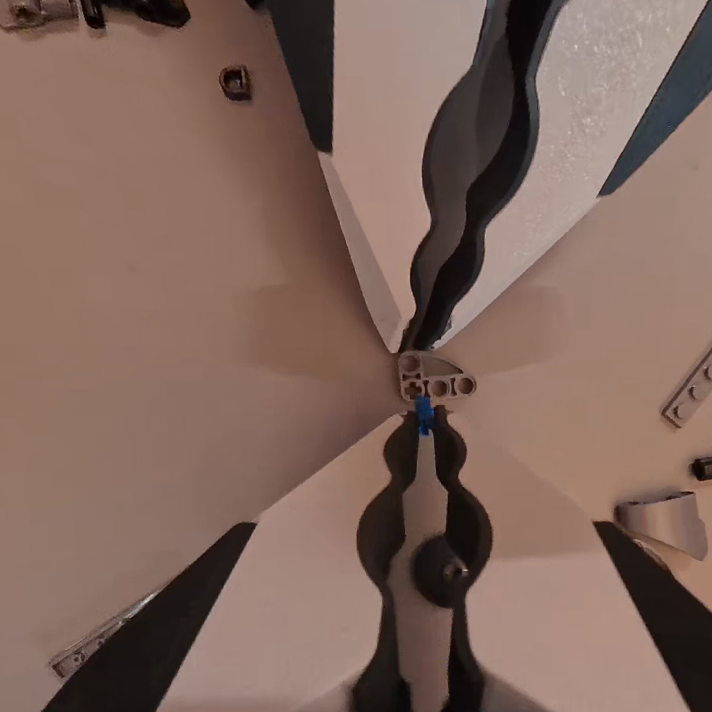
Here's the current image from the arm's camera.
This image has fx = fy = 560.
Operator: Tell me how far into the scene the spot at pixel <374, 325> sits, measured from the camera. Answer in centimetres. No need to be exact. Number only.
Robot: 18
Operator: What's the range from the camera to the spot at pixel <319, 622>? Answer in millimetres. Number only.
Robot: 71
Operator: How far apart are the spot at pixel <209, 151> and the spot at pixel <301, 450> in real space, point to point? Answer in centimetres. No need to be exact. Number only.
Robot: 9
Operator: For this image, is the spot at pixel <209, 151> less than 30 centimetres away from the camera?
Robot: Yes
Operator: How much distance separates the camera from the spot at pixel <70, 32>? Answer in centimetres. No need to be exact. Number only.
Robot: 19
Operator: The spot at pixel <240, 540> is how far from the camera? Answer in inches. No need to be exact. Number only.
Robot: 4
